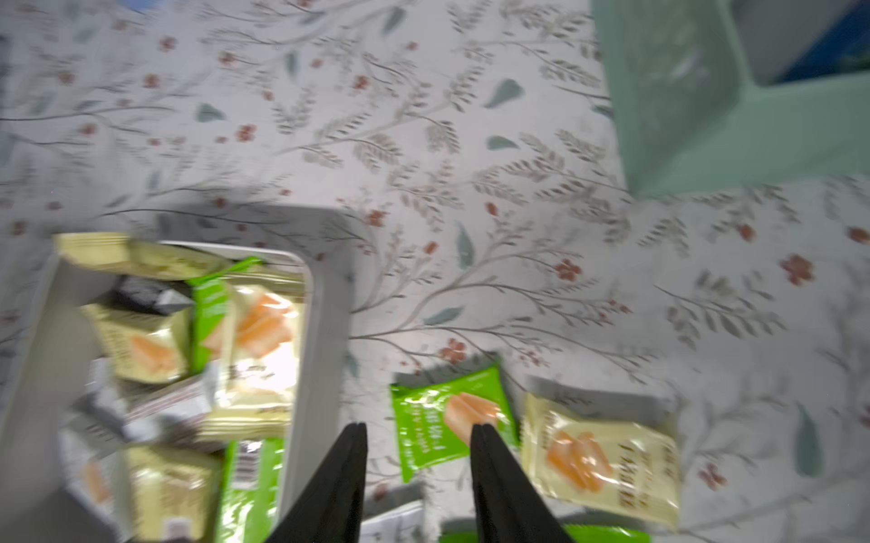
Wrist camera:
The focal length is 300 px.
> how far in front of the tool tip is the green packet @ (442, 422), along the approach
(a) 5.5 inches
(b) 2.5 inches
(b) 2.5 inches
> In the hand cam, gripper up or down to aim squarely at the pale-yellow packet @ (602, 455)?
(a) down
(b) up
(a) down
> What's the lateral misalignment of the pale-yellow packet @ (602, 455) relative to the jaws?
(a) 3.9 inches to the left
(b) 3.9 inches to the right
(b) 3.9 inches to the right
> what sideways move puts the gripper in line with the green packet @ (442, 422)?
0.5 inches to the right
